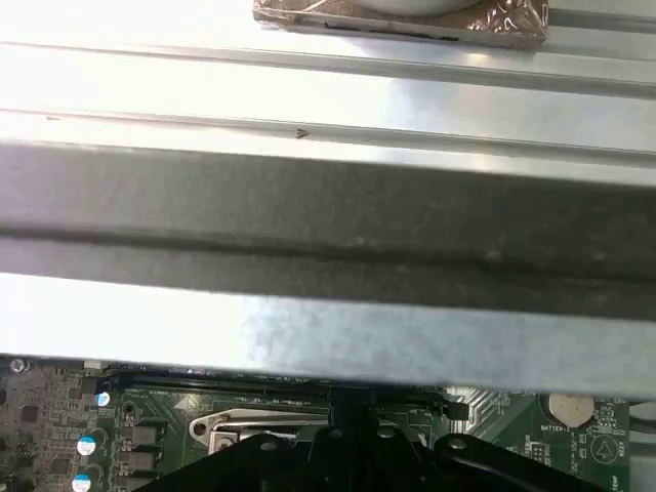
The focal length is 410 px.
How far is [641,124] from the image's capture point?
0.720ft

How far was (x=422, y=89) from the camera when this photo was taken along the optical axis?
221 millimetres

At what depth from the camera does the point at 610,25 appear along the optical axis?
227 mm

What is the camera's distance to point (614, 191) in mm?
35

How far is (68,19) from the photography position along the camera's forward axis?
21.9 centimetres

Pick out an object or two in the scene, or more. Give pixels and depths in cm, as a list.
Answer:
- cover [220,428]: 17.4 cm

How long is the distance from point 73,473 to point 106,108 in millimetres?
177

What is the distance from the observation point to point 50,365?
0.583ft

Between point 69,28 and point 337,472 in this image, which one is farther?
point 69,28

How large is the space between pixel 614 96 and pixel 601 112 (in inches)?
0.49

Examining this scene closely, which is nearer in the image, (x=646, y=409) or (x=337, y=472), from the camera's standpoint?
(x=337, y=472)

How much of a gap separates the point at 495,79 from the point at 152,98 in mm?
187

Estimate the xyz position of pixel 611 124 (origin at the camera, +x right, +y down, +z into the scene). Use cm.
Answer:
(15.6, -6.9, 21.9)

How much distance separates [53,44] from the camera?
21.8cm

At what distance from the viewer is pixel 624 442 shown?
179 mm

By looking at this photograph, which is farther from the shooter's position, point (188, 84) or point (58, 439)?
point (188, 84)

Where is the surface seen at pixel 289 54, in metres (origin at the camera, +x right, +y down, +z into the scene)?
(-0.020, -0.107, 0.221)

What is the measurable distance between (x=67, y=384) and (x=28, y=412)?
20 mm
